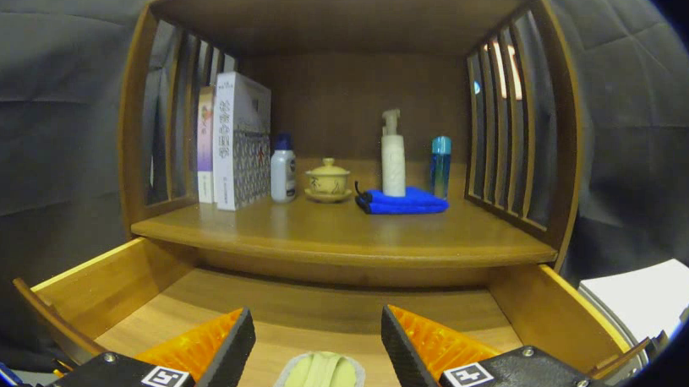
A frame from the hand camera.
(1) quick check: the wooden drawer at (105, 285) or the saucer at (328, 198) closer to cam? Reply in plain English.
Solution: It looks like the wooden drawer is nearer.
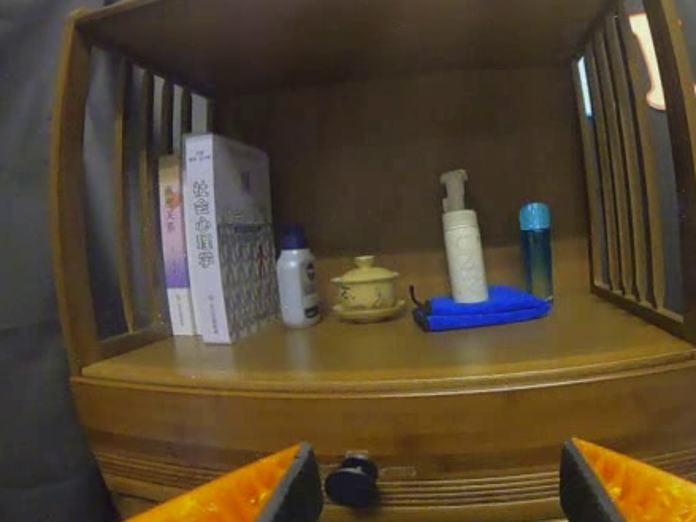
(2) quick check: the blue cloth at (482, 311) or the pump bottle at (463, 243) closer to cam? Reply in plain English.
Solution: It looks like the blue cloth is nearer.
